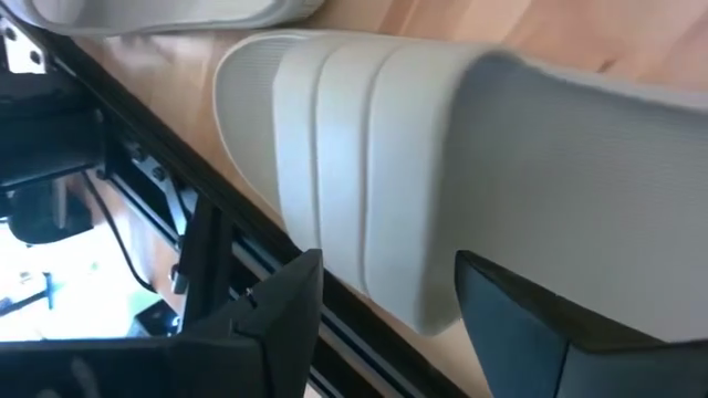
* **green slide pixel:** not in this picture
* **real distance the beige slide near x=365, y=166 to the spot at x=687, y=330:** 13.7 centimetres
